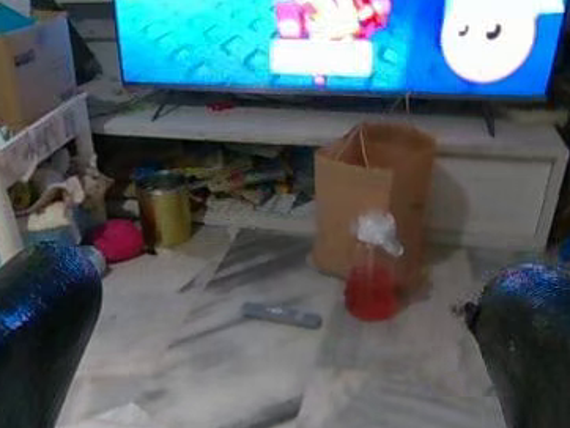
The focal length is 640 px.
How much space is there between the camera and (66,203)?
4.714 ft

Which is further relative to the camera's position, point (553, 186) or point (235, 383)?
point (553, 186)

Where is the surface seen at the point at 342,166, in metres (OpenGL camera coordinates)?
(0.118, 0.100, -1.376)

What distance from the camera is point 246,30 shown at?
1.693 metres

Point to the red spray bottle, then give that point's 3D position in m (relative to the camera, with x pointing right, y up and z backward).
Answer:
(370, 271), at (0.178, -0.122, -1.367)

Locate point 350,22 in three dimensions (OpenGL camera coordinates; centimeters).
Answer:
(15.7, 47.0, -164.1)

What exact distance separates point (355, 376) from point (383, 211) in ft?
1.138

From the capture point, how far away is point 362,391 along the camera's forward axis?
1.199 metres

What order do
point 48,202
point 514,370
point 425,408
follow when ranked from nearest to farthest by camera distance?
point 514,370 → point 425,408 → point 48,202

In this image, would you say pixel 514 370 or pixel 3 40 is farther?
pixel 3 40

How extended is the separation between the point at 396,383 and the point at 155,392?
1.510ft

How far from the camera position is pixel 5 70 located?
1340mm

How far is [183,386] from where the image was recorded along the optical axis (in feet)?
3.951

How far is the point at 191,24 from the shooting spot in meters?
1.709

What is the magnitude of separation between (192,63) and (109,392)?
944 mm

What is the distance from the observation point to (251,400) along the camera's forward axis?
3.845 feet

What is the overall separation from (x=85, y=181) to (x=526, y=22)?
1107 millimetres

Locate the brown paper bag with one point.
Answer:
(370,192)

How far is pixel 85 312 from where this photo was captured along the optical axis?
0.100 m
